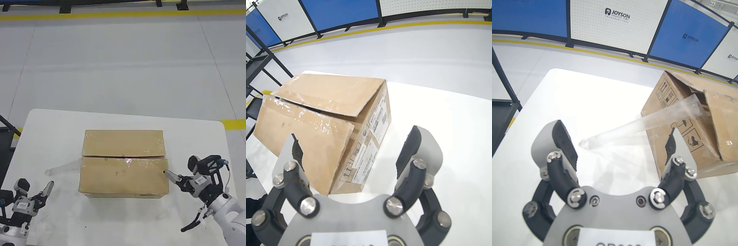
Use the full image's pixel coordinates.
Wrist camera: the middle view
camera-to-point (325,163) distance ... 0.184 m.
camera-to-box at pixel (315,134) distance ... 0.204 m.
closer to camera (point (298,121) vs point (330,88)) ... Point (298,121).
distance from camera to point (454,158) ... 0.287 m.
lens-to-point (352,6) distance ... 1.816 m.
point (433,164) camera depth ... 0.082 m.
